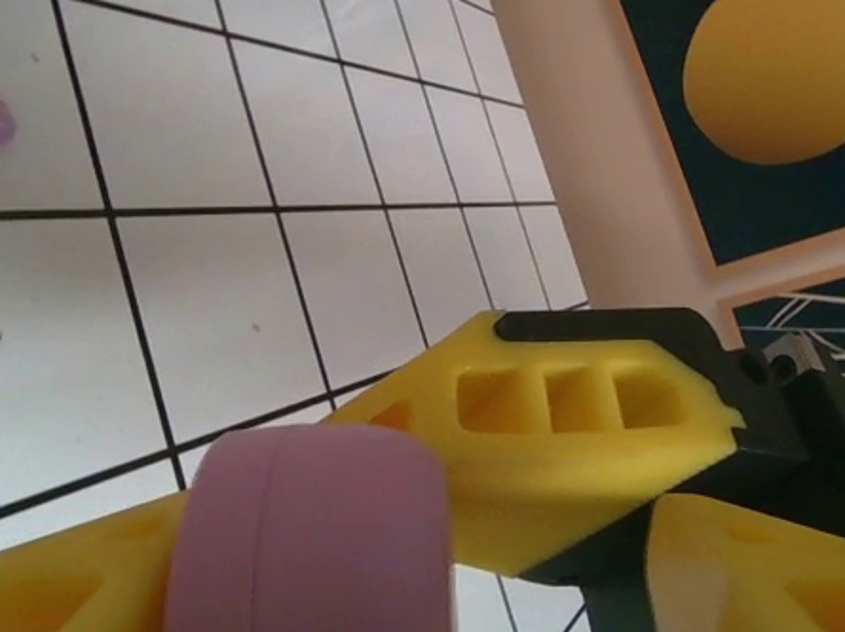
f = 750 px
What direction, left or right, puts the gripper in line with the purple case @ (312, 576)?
Left
